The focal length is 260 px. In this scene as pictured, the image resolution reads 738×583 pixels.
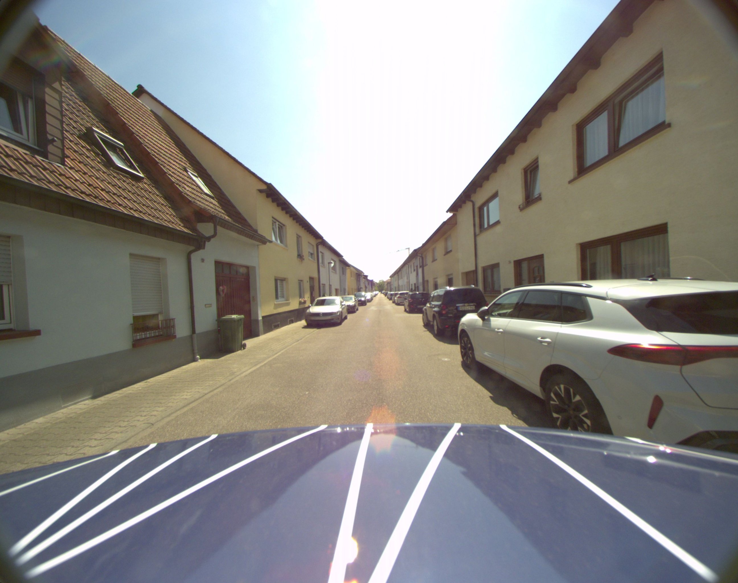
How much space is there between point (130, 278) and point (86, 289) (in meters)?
0.97

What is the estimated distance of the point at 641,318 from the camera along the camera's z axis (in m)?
2.03

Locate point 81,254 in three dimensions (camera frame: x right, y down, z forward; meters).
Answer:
(-4.82, -0.67, 4.32)

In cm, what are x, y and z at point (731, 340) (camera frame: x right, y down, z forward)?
(246, 31, 177)

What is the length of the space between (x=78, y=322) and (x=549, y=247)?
10.4 metres

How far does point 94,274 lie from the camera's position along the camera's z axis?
4.51 metres

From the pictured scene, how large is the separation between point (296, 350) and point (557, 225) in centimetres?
821

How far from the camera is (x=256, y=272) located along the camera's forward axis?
34.2ft

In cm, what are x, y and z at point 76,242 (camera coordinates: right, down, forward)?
(-486, -85, 429)

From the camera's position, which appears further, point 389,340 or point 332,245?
point 332,245

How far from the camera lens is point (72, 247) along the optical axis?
421cm

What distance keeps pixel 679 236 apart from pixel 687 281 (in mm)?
720

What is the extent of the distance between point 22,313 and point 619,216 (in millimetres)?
10026

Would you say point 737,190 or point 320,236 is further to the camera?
point 320,236

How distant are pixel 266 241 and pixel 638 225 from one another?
11.7 m

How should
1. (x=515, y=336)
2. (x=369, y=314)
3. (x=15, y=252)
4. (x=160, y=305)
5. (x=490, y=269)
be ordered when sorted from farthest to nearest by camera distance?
(x=369, y=314) > (x=490, y=269) > (x=160, y=305) > (x=15, y=252) > (x=515, y=336)

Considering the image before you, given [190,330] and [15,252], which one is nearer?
[15,252]

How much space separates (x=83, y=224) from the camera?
4.13m

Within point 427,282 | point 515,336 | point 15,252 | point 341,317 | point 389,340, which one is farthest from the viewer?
point 427,282

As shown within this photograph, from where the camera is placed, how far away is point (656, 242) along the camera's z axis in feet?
15.0

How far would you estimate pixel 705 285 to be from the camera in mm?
3807

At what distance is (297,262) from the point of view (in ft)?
51.1

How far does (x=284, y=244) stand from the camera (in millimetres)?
14038
